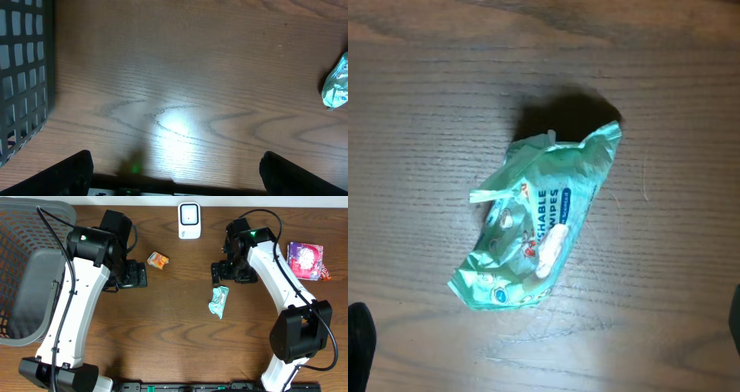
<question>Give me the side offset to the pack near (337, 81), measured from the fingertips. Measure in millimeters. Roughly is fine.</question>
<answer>right by 287 millimetres</answer>
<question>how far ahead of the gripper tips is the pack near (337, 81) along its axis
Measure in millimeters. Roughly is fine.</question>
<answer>221 millimetres</answer>
